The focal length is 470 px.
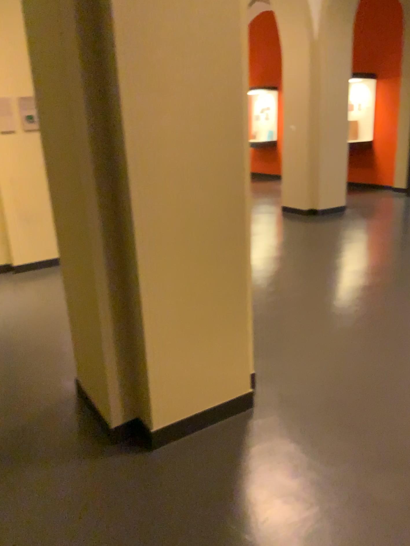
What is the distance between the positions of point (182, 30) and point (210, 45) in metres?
0.14

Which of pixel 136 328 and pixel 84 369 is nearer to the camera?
pixel 136 328

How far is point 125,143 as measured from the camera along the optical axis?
67.6 inches

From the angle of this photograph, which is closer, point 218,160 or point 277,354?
point 218,160

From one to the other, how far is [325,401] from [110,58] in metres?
1.87

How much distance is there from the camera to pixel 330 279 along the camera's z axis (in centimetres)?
416

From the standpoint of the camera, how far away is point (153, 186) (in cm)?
182

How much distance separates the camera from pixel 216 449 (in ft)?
6.84

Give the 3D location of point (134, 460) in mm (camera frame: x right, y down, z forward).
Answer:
(-307, 814, 2039)

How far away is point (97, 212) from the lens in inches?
72.9

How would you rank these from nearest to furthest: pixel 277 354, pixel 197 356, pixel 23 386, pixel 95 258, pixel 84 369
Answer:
1. pixel 95 258
2. pixel 197 356
3. pixel 84 369
4. pixel 23 386
5. pixel 277 354

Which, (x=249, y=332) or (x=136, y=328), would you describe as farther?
(x=249, y=332)

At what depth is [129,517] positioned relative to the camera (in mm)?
1756

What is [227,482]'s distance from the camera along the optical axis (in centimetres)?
190

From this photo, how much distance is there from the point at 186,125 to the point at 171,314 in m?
0.78

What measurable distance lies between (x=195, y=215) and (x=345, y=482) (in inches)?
48.5

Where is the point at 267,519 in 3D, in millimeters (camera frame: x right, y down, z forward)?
(225, 897, 1716)

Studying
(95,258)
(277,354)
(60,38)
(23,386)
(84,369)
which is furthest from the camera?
(277,354)

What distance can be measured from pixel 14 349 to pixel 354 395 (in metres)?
2.18

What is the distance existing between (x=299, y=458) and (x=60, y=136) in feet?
5.37

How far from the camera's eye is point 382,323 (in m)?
3.28

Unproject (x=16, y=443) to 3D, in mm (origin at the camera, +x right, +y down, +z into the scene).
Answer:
(-883, 798, 2201)

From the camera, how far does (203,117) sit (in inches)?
73.5
